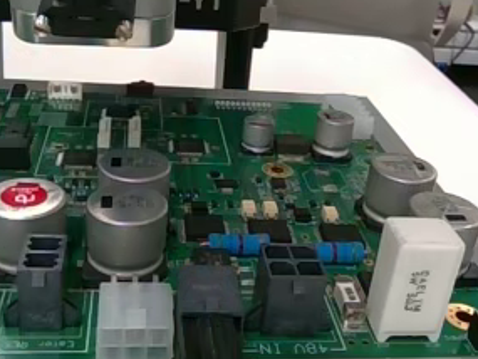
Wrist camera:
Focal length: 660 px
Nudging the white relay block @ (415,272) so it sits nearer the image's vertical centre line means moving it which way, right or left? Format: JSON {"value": "left"}
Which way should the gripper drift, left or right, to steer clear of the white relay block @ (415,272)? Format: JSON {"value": "left"}
